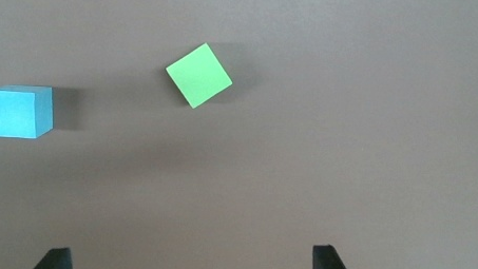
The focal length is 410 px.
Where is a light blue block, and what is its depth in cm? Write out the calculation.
Location: (18, 112)
Edges: (18, 87), (18, 137)
Size in pixels = 137 - 87 = 50 px
Physical size ≈ 6.3 cm
Distance = focal length × physical size / size in pixels = 410 × 6.3 / 50 = 51.7 cm
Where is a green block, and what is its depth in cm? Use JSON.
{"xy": [198, 74], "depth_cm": 49.9}
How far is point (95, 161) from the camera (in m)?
0.58
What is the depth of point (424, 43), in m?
0.55
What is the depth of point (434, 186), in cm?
58.7
